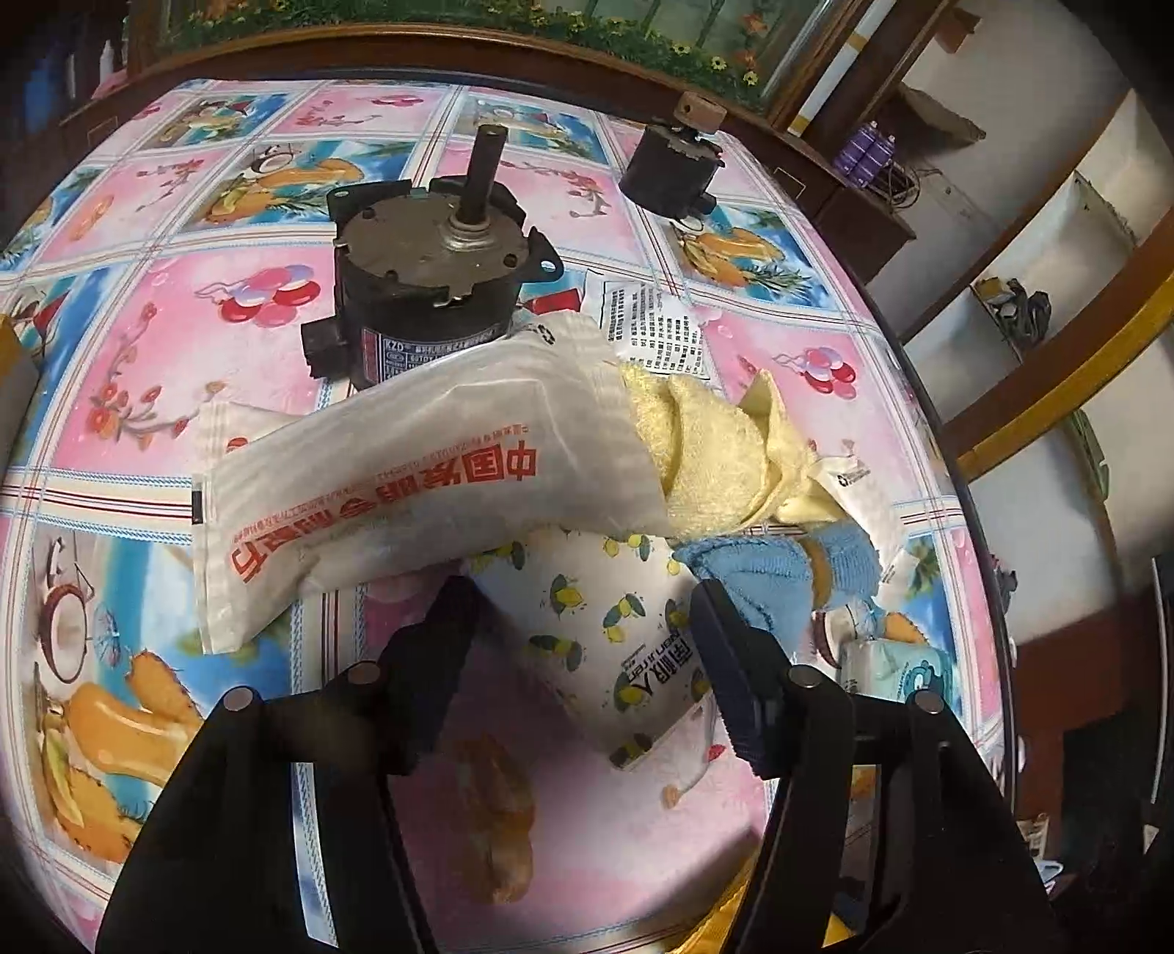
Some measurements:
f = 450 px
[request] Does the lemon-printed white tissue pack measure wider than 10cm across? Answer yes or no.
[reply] no
